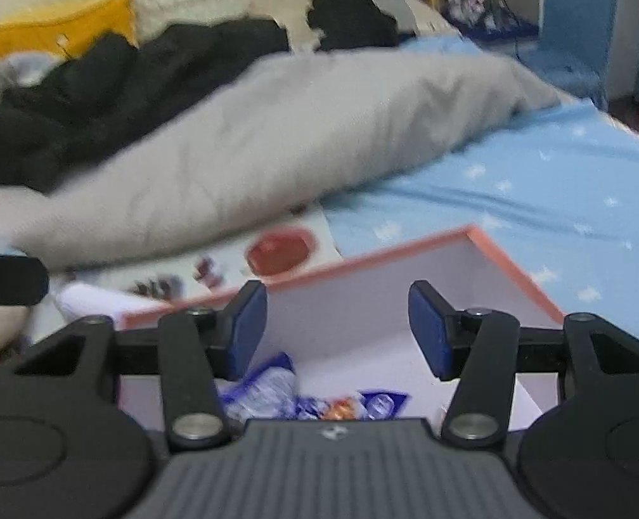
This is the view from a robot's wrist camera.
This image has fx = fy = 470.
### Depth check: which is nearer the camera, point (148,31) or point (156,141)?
Point (156,141)

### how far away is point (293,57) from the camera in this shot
~86cm

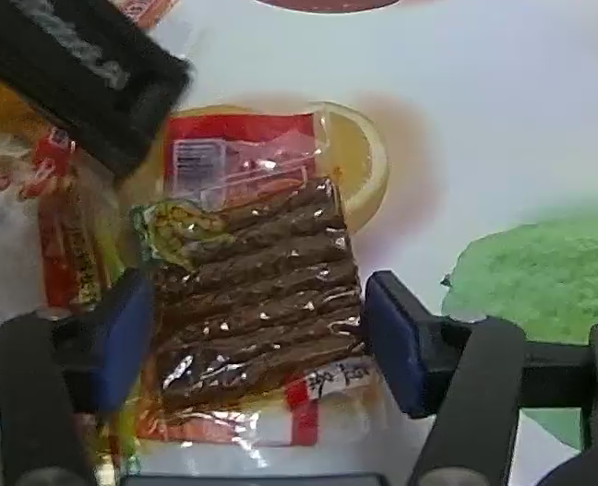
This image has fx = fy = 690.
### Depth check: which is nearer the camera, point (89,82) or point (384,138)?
Point (89,82)

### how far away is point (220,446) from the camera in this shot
~14cm

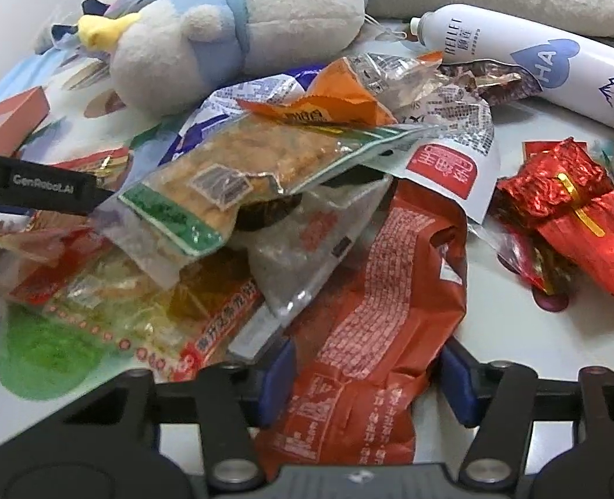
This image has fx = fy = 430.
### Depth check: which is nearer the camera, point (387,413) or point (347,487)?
Point (347,487)

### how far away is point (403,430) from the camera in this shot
~11cm

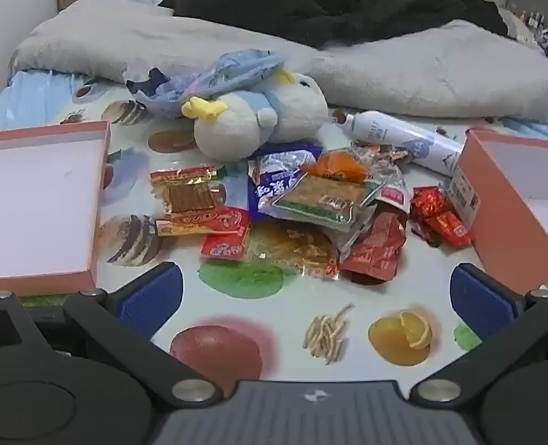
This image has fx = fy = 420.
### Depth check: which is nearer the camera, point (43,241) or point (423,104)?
Point (43,241)

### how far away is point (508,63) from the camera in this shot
~86cm

